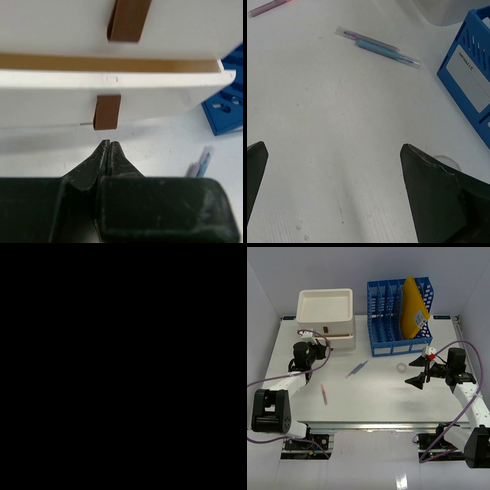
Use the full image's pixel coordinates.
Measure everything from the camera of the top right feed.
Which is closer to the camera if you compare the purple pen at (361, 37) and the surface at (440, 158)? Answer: The surface at (440, 158).
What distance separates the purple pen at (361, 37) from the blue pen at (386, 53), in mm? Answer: ~56 millimetres.
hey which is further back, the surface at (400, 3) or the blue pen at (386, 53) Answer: The surface at (400, 3).
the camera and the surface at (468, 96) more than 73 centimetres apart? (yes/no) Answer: No.
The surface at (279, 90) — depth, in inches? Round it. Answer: ~15 inches.
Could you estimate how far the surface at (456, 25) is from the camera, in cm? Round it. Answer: ~47 centimetres.
